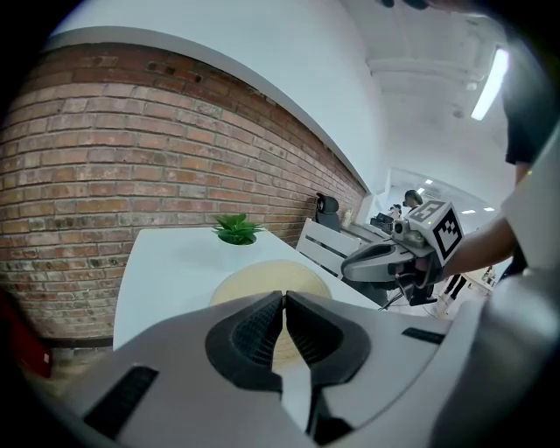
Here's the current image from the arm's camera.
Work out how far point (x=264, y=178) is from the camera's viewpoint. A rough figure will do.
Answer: 73 cm
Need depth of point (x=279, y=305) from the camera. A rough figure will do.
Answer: 10 cm
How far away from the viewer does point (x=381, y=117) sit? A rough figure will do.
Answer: 142 cm
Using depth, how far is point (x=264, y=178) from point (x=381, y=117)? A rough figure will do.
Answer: 226 cm
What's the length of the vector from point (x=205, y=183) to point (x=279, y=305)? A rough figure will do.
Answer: 59 cm
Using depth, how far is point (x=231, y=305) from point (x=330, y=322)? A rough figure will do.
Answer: 6 cm
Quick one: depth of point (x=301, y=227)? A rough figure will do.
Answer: 118 cm
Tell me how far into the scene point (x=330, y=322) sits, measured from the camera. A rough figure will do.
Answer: 6 cm
